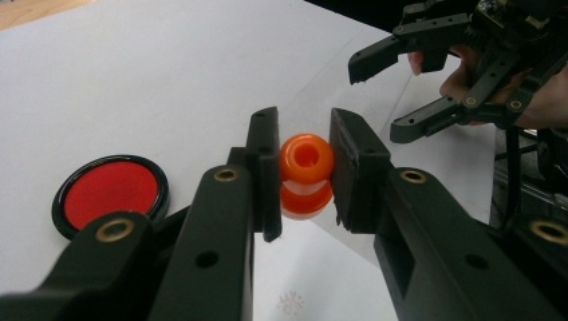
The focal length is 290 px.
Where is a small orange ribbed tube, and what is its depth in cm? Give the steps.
Location: (306, 151)
Edge pixels: (307, 134), (307, 217)
Size in pixels = 217 - 134 = 83 px
Actual size ≈ 3.1 cm
Distance = focal length · actual size / size in pixels = 290 · 3.1 / 83 = 10.8 cm
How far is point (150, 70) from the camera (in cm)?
29.5
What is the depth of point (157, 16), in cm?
36.1
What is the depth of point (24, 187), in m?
0.197
